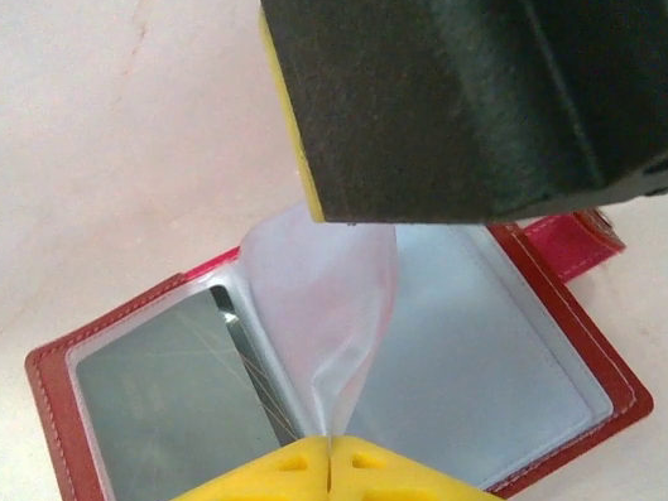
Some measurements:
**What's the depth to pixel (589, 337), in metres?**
0.147 m

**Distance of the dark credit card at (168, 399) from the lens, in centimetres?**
15.3 cm

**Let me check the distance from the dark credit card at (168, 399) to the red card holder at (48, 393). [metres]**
0.042 m

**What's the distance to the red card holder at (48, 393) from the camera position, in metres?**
0.158 m

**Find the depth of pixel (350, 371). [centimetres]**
14.7 cm

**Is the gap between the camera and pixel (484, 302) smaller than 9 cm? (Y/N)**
N

